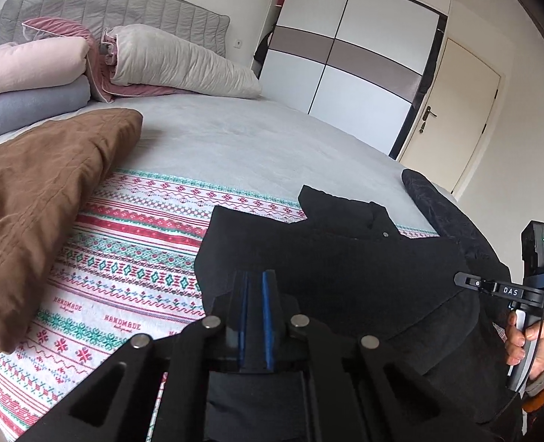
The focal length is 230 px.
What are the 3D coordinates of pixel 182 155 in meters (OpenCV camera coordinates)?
(-0.191, -0.142, 0.453)

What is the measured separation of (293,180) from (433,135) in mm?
2591

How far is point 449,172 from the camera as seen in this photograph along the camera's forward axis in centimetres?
215.2

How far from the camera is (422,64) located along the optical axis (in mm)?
1375

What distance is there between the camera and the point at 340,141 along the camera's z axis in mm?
1067

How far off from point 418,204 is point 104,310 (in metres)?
0.870

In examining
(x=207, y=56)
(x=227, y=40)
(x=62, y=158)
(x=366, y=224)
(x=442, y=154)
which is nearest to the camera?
(x=62, y=158)

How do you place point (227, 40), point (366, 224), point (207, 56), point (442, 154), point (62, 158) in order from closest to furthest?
1. point (62, 158)
2. point (366, 224)
3. point (207, 56)
4. point (227, 40)
5. point (442, 154)

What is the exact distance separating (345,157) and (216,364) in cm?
87.9

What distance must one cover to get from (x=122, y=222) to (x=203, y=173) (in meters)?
0.197

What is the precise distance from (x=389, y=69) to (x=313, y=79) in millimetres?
777

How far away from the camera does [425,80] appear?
143.6 cm

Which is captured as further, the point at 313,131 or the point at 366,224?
the point at 313,131

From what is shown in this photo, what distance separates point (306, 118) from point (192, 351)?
139.3 centimetres

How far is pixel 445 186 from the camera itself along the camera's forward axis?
2243 millimetres

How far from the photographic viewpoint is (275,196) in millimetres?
435

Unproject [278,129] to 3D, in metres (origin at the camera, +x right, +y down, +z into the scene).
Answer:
(0.028, -0.349, 0.836)

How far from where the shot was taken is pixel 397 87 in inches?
62.94

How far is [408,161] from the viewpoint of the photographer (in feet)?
7.728

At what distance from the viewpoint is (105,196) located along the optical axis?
284 mm

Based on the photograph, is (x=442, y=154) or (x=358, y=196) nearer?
(x=358, y=196)

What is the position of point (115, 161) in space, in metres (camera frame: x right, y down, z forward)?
(-0.271, -0.105, 0.323)

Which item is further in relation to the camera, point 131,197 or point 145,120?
point 145,120
